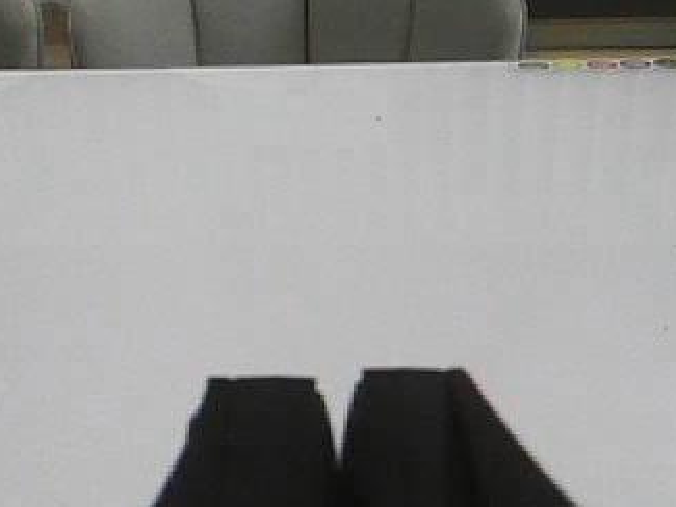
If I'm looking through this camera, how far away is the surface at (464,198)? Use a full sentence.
The surface at (464,198) sits 62.8 cm from the camera.
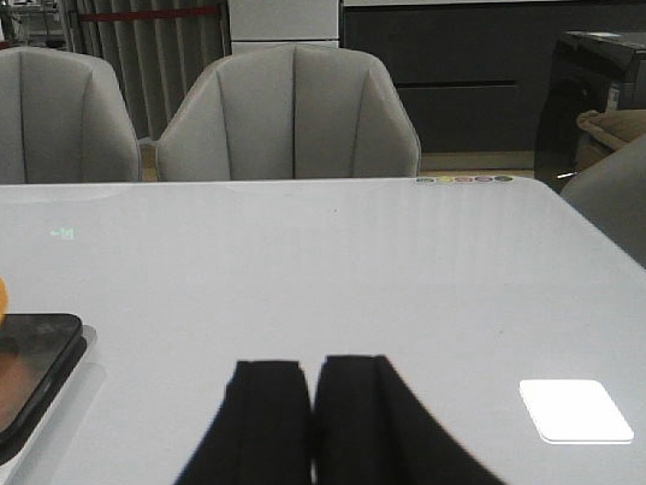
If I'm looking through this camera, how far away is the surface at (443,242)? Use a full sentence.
The surface at (443,242) sits 66.6 cm from the camera.
